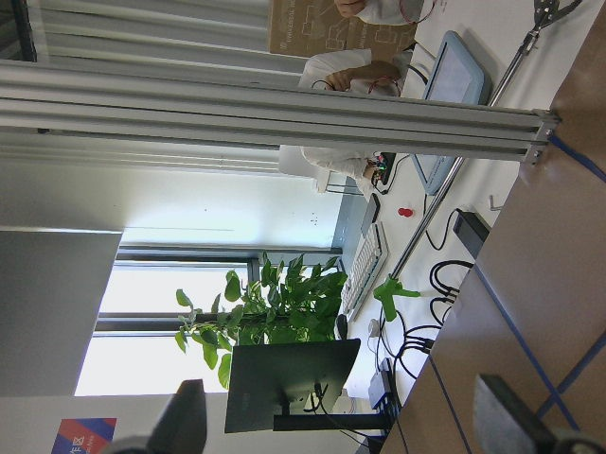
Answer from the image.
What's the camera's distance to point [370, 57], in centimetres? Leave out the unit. 152.8
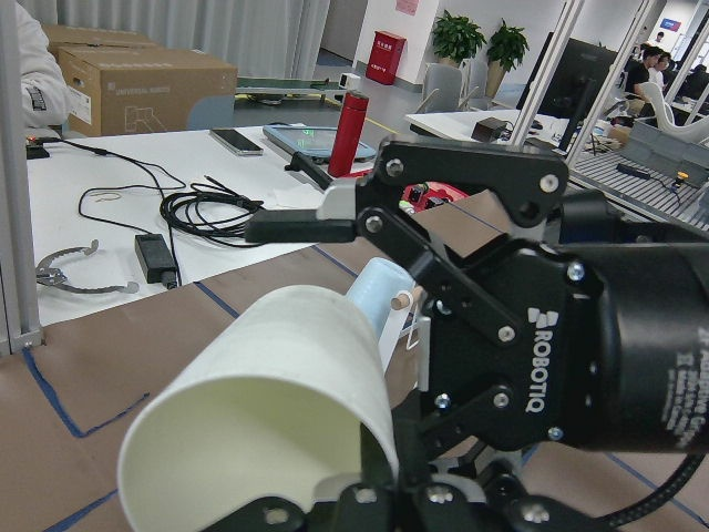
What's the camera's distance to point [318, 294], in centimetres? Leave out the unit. 18.0
